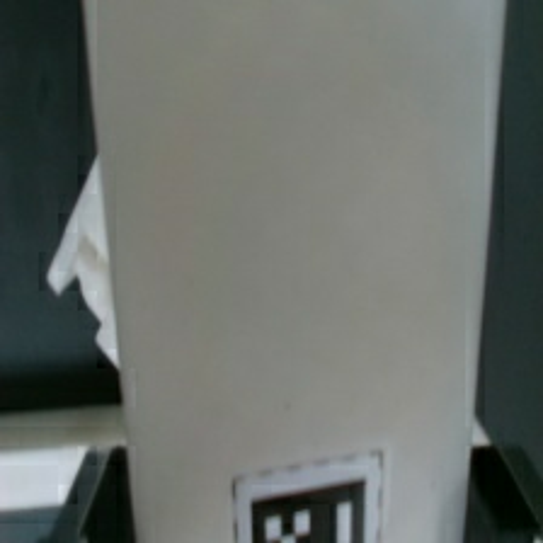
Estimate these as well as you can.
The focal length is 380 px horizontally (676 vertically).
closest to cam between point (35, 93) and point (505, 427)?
Point (35, 93)
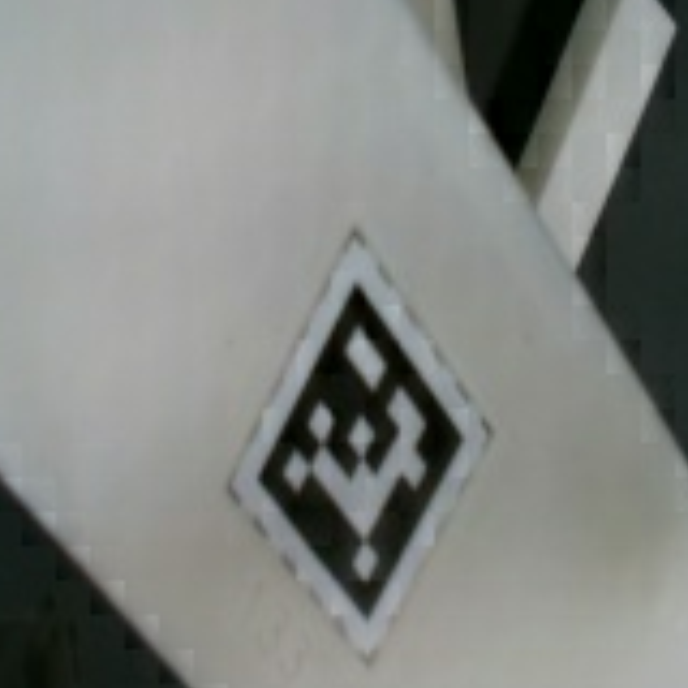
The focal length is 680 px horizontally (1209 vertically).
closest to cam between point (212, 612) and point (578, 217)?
Point (212, 612)
